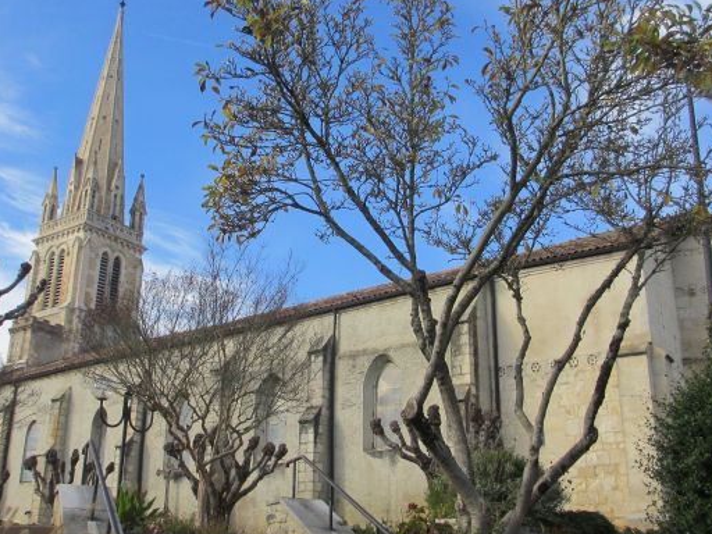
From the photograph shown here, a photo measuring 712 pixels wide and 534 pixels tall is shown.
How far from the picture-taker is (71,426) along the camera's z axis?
33.3 meters

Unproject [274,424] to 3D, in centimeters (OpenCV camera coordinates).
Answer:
(-268, 520, 2714)

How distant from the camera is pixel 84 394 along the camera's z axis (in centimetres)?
3333

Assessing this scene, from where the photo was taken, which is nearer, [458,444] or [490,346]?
[458,444]

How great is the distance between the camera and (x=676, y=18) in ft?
27.3

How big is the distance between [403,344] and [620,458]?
7059 millimetres

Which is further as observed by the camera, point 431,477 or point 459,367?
point 459,367

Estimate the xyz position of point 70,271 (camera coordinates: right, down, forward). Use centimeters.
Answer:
(-2134, 37, 6121)

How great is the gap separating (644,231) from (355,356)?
46.8 ft

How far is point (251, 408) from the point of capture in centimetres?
2594

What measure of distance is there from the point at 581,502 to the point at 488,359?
451 centimetres

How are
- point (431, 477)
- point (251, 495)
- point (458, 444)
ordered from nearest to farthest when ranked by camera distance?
point (458, 444)
point (431, 477)
point (251, 495)

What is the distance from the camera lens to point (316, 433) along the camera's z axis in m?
24.0

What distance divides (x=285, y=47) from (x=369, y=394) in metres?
15.5

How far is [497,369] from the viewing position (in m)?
22.0

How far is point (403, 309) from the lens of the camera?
24.4m

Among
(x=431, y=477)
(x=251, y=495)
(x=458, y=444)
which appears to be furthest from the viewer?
(x=251, y=495)

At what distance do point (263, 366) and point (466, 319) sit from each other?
640 cm

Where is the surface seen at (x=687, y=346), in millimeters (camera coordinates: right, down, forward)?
(8651, 2087, 21709)

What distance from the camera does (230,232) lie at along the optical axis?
1110 centimetres

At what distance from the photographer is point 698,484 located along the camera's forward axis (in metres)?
13.0

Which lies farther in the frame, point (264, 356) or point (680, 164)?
point (264, 356)

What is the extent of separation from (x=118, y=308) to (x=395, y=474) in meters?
9.01
